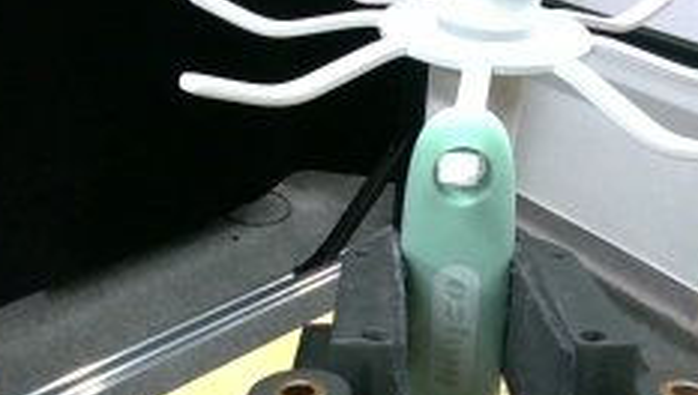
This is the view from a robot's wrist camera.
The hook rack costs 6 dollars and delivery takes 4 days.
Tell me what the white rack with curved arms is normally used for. Hanging things up
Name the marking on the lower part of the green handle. Lettering in a pale oval
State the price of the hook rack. 6 dollars
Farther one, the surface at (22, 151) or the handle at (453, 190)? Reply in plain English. Farther: the surface at (22, 151)
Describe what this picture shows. A dark gripper holds a pale green handle with a hole near its top, in front of a white rack with curved hooks.
